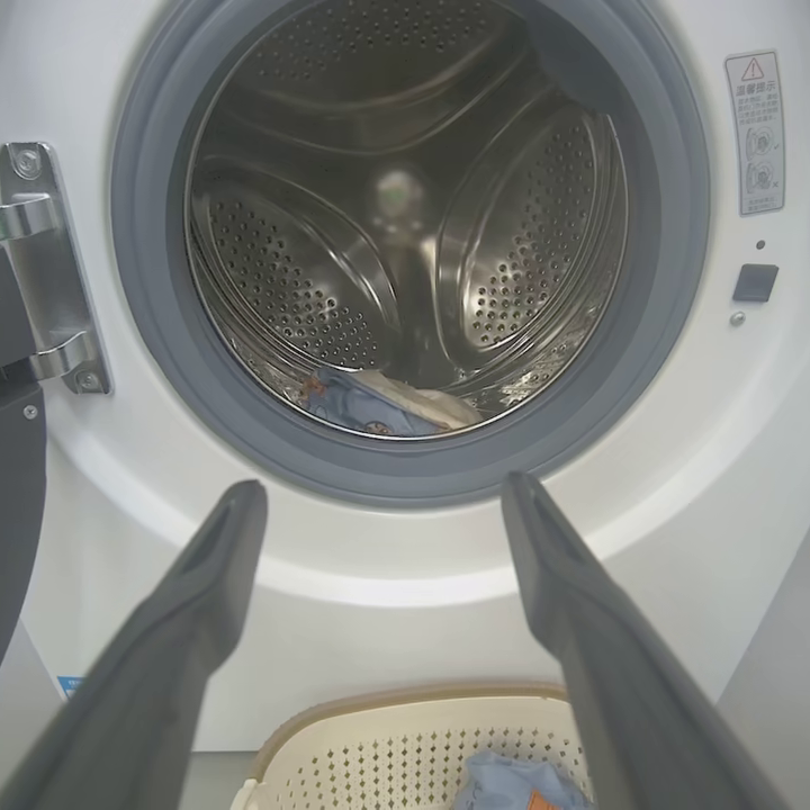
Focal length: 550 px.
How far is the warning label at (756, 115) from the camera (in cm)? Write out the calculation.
Real size ≈ 8.1 cm
Opposite edges: (751, 54), (766, 213)
Apparent size = √((766 − 751)² + (213 − 54)²) = 160 px
Depth = focal length × real size / apparent size = 550 × 8.1 / 160 = 27.8 cm
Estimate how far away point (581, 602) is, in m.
0.07
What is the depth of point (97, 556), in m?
0.39
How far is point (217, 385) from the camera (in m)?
0.34
